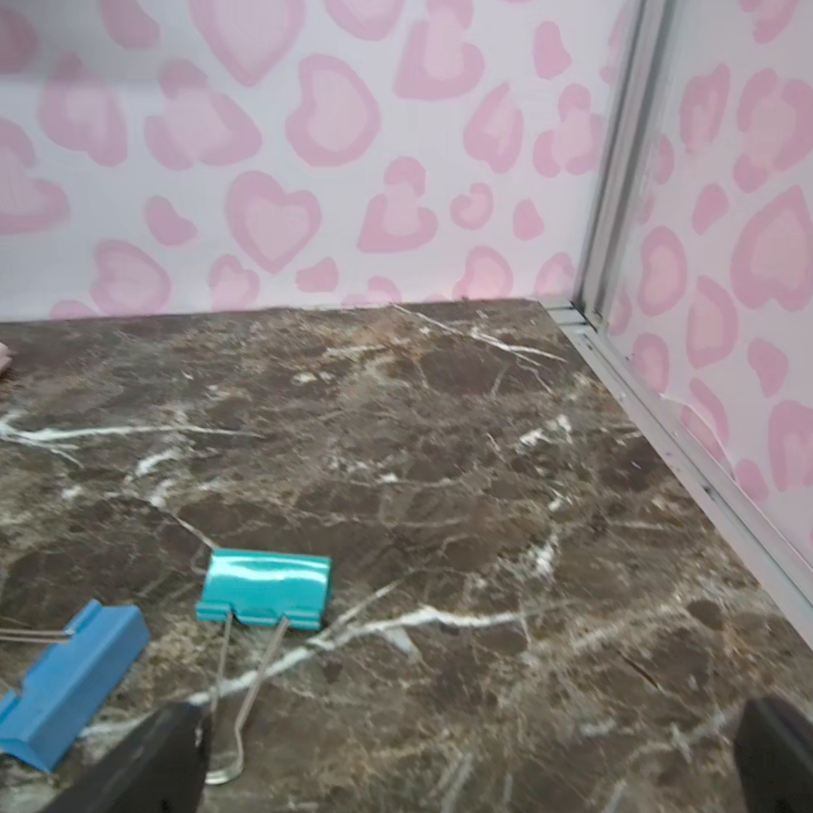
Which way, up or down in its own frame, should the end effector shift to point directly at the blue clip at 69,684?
Shift down.
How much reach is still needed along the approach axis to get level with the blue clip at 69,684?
Estimated 7.1cm.
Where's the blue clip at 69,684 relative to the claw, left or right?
From what I can see, left.
